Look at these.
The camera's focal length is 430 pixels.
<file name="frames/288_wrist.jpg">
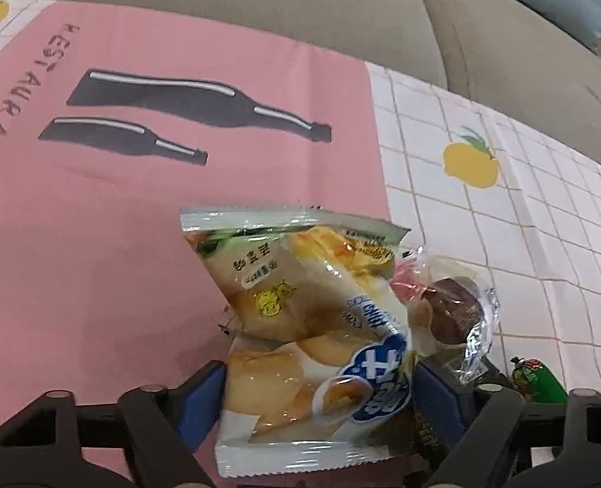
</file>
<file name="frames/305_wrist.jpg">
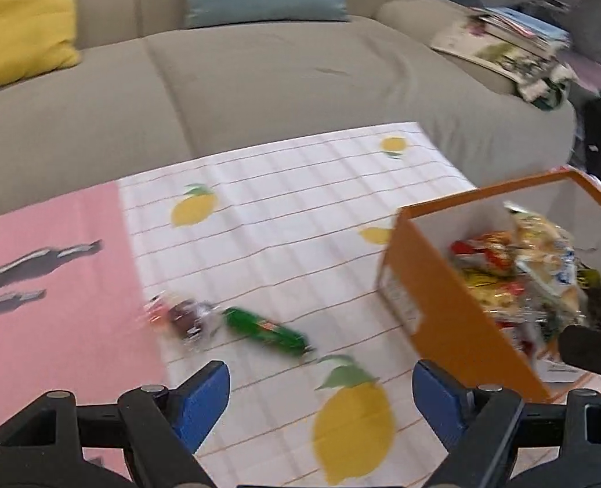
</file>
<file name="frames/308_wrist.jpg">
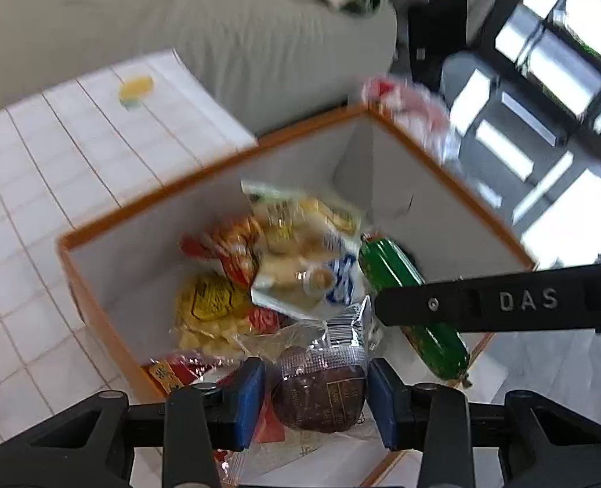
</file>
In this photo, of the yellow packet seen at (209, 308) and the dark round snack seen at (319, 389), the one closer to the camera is the dark round snack.
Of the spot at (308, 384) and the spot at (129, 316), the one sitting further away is the spot at (129, 316).
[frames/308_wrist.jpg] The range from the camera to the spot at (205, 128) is 46.6 centimetres.
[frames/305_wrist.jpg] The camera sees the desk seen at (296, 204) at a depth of 54.7 centimetres.
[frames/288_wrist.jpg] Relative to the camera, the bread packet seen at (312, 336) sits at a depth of 14.0 centimetres.
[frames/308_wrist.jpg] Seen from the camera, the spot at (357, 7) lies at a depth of 83.1 centimetres.
